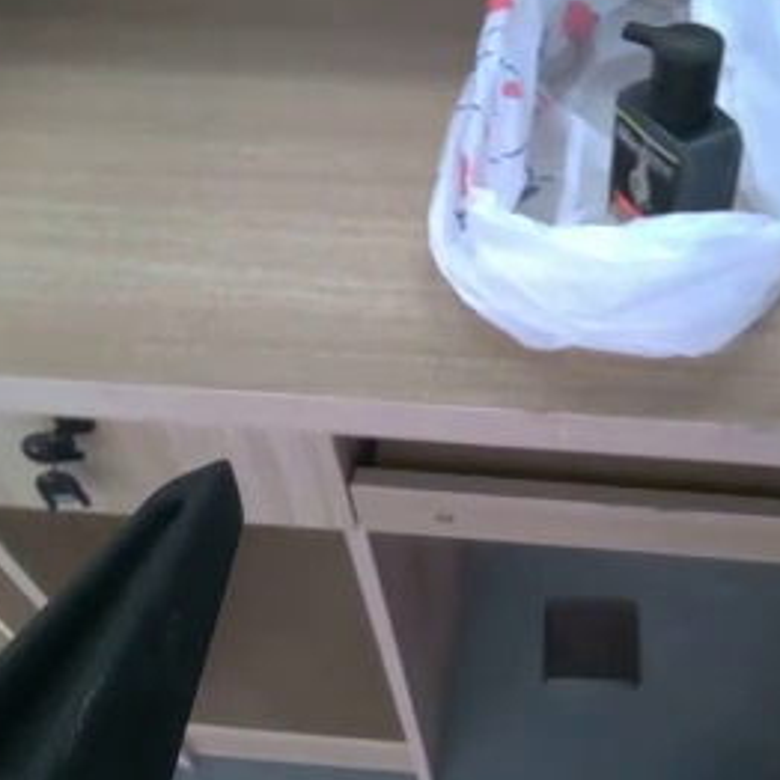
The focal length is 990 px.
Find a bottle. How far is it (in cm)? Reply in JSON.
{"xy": [680, 138], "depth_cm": 43.7}
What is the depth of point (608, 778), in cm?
107.5
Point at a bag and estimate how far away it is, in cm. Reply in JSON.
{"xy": [653, 287], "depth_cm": 42.6}
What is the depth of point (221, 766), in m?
1.08
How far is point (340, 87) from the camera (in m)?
0.61
